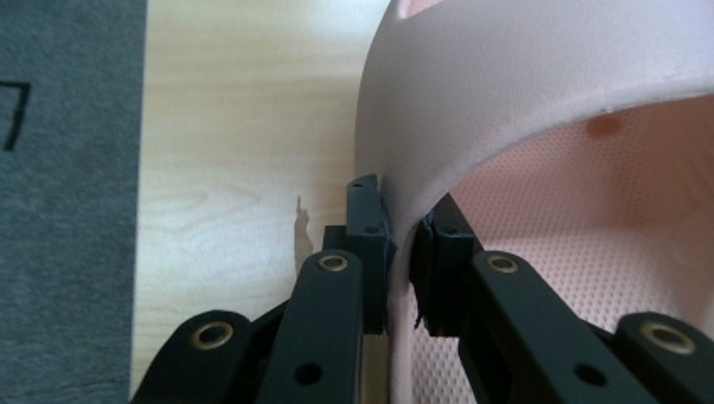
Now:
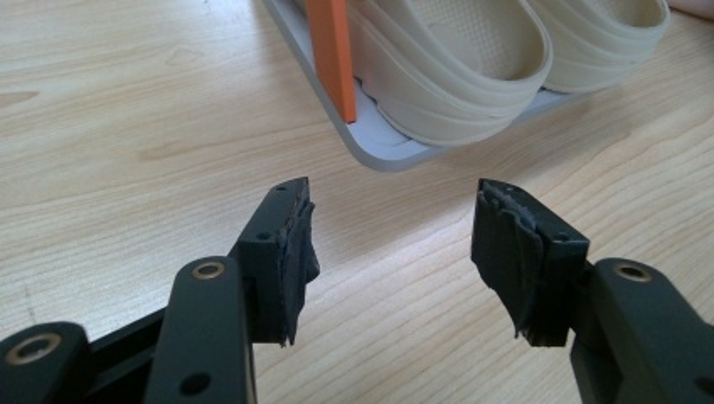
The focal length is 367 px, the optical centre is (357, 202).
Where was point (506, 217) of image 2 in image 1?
on the gripper
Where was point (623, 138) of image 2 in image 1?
out of view
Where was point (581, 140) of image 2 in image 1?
out of view
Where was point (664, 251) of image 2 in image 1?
out of view
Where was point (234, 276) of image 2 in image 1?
on the gripper
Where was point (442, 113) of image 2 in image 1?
out of view
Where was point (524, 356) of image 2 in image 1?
out of view
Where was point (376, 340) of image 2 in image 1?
out of view
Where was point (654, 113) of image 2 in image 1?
out of view
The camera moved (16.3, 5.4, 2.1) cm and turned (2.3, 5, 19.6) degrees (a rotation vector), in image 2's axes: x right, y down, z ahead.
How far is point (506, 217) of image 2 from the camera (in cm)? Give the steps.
Same point in image 1: it moves with the camera, so can't triangulate
Estimated depth ≈ 8.9 cm
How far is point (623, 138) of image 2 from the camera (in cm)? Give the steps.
Same point in image 1: out of view, so can't triangulate
Estimated depth ≈ 26.2 cm
